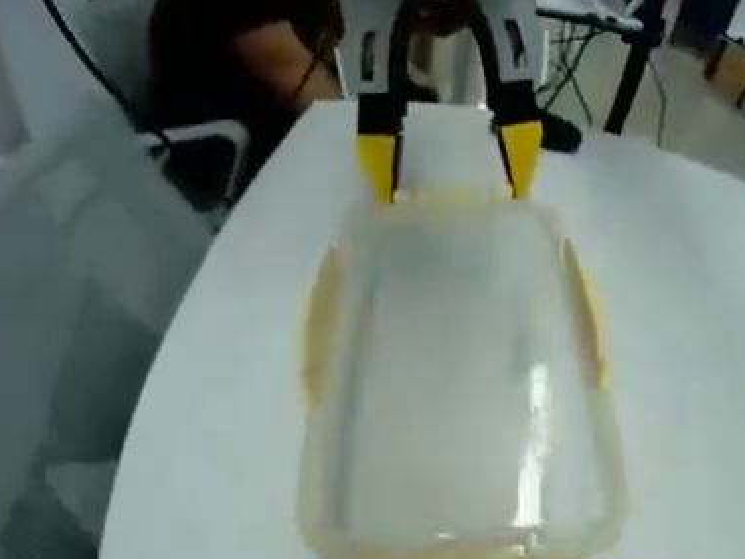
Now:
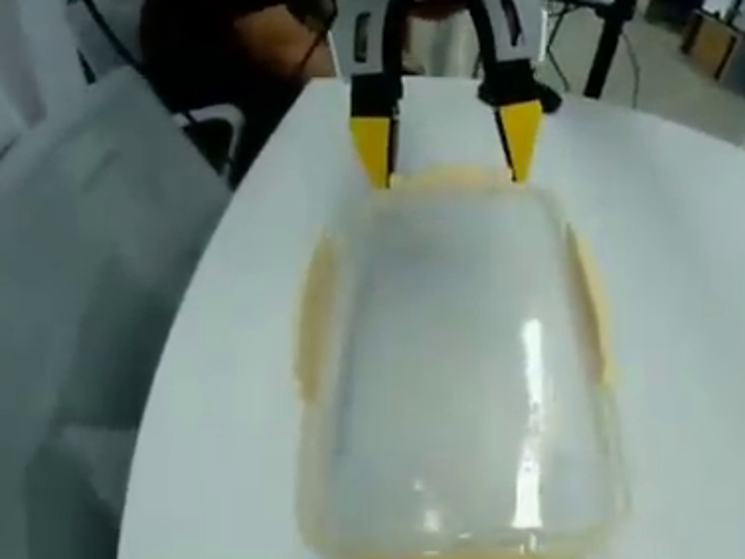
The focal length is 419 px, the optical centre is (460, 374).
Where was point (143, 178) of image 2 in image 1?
[118, 214]
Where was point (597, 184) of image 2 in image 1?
[616, 237]
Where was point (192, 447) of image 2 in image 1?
[157, 524]
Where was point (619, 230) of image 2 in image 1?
[636, 294]
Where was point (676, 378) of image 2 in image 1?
[684, 476]
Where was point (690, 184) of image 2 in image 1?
[716, 237]
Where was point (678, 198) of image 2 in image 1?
[703, 254]
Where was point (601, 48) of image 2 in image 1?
[627, 75]
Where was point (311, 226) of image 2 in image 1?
[293, 278]
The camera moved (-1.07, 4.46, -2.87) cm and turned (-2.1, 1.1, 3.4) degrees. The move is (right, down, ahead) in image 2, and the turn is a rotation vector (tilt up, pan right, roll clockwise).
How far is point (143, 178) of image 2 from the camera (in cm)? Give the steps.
Same point in image 1: (118, 214)
Lens distortion: too large to triangulate
Depth by eye ≈ 23.3 cm
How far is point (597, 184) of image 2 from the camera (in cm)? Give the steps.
Same point in image 1: (616, 237)
Lens distortion: too large to triangulate
Depth by eye ≈ 36.2 cm
